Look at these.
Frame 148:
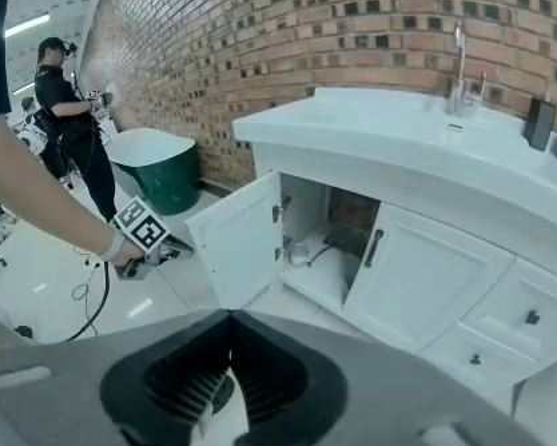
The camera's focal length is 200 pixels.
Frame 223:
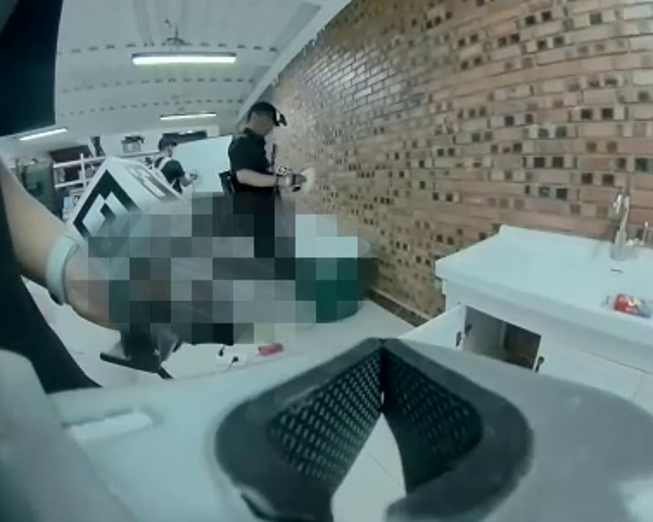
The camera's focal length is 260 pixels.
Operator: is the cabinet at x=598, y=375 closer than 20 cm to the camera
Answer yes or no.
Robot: No
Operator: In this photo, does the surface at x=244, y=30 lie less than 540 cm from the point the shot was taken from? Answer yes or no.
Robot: Yes
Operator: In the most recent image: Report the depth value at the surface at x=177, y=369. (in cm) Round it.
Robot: 161 cm
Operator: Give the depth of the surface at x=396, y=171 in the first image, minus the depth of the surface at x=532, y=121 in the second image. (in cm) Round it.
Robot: -38 cm
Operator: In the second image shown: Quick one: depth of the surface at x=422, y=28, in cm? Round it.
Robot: 102 cm
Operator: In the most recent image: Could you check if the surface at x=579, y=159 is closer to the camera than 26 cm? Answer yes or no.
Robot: No
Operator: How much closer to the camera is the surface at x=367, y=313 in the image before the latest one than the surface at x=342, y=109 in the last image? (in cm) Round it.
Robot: 127 cm
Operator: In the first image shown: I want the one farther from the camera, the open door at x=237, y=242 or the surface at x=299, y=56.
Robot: The surface at x=299, y=56
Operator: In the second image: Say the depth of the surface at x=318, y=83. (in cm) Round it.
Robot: 215 cm
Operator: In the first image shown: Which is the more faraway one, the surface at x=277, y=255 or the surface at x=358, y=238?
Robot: The surface at x=358, y=238
